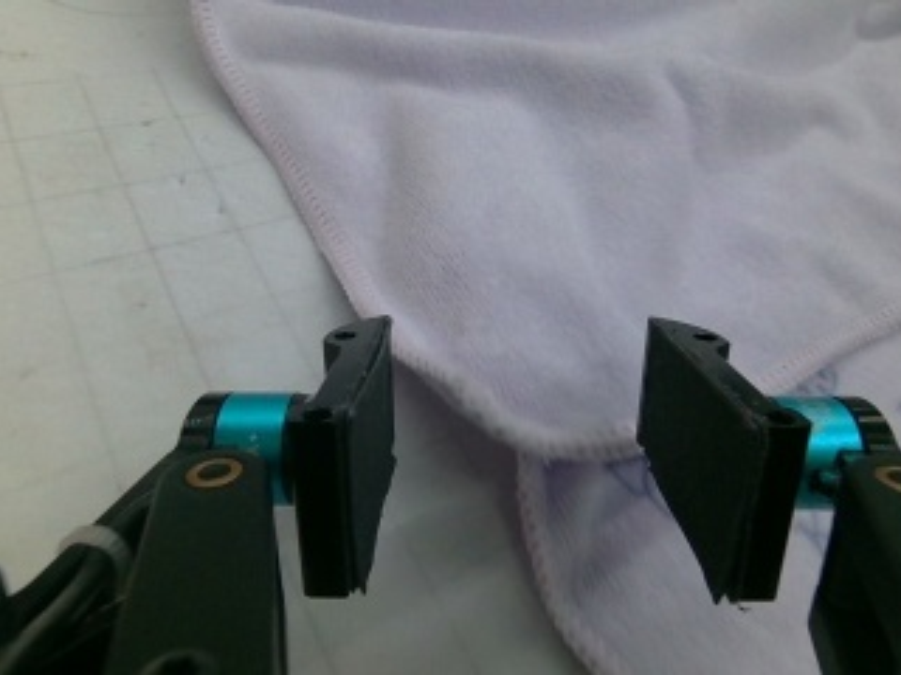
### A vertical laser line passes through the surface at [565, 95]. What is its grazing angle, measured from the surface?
about 66 deg

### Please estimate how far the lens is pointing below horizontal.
about 51 deg

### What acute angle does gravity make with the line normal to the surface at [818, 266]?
about 4 deg

